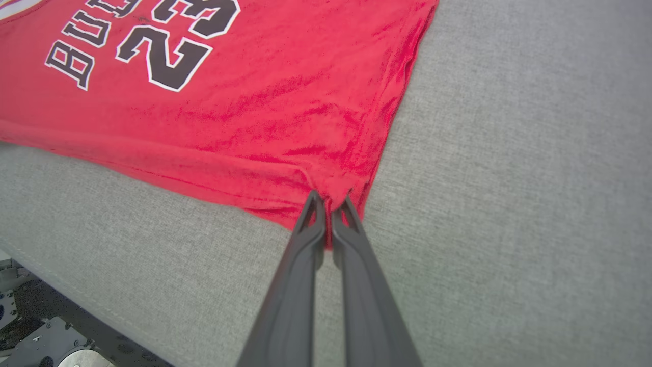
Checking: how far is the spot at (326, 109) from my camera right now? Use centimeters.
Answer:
Roughly 16.3 centimeters.
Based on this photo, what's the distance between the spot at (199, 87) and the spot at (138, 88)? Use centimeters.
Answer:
About 5.1 centimeters.
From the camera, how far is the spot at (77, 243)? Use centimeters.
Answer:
It's 16.2 centimeters away.
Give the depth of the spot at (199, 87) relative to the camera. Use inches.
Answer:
Maybe 7.0 inches.
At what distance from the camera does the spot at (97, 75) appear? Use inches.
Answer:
I'd say 7.5 inches.
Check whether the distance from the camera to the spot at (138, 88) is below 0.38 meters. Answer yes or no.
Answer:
Yes.
